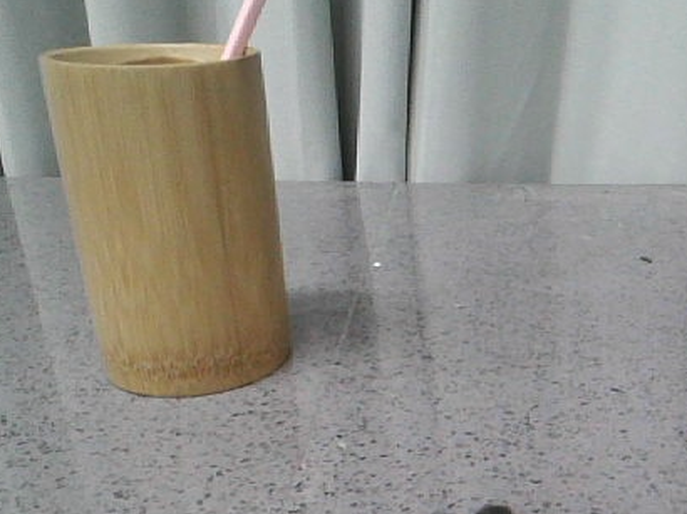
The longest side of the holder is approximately 0.143 metres.
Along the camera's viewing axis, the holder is 0.301 metres out.
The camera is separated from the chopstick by 0.334 metres.
